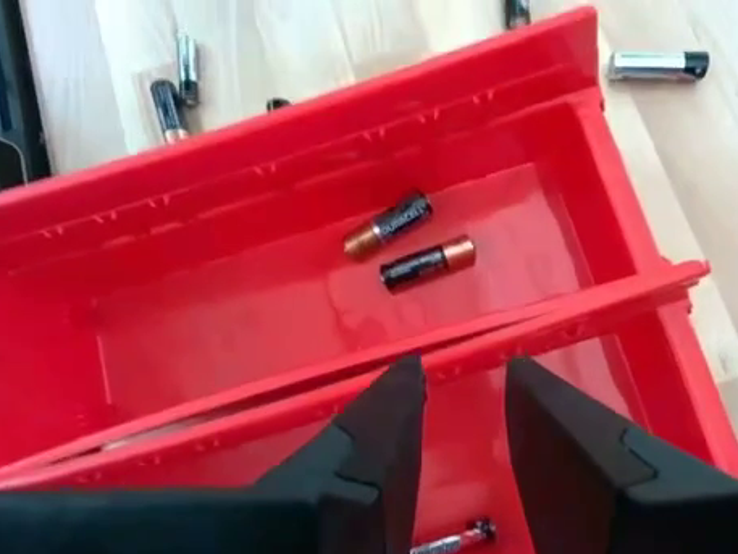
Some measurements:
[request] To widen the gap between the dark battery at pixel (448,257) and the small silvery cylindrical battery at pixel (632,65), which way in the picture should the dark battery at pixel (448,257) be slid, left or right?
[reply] left
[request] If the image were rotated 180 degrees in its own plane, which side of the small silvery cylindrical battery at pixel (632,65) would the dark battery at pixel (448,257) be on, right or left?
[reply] right
